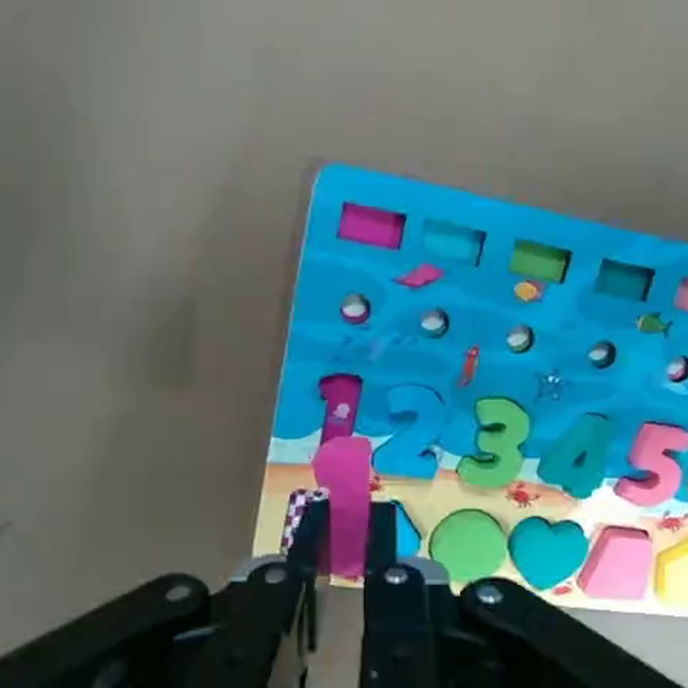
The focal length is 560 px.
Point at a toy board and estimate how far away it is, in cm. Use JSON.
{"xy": [588, 407], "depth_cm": 23.9}
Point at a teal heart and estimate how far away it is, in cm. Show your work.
Location: (546, 551)
Endpoints: (518, 567), (579, 526)
Size in pixels = sqrt((579 - 518)^2 + (567 - 526)^2) = 73 px
Physical size: about 3.3 cm
Distance from the camera = focal length * physical size / size in pixels = 560 * 3.3 / 73 = 25.3 cm
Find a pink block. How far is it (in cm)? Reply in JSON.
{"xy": [617, 569], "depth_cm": 25.6}
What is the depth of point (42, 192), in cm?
19.6
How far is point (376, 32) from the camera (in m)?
0.20
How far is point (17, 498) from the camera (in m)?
0.22
